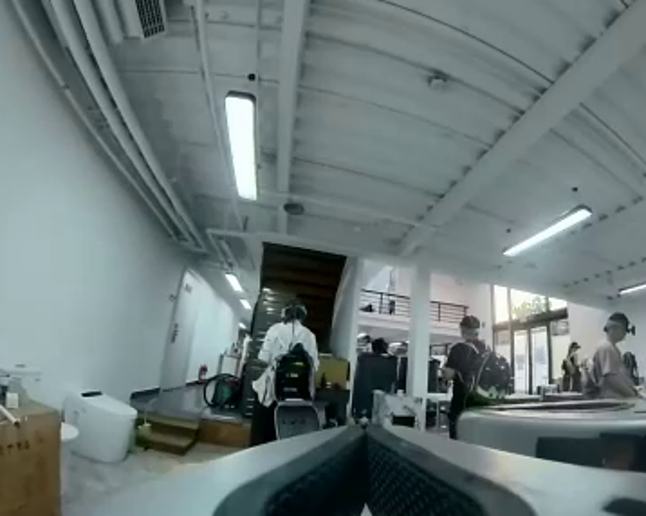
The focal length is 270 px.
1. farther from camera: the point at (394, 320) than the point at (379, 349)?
Yes.
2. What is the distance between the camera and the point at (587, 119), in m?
About 1.40 m.
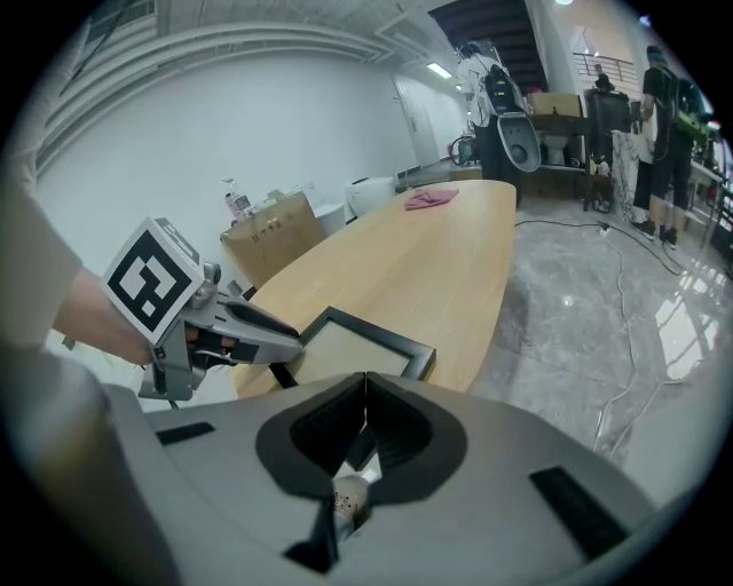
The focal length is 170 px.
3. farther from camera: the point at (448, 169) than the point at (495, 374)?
Yes.
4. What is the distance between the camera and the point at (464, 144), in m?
About 2.07 m.
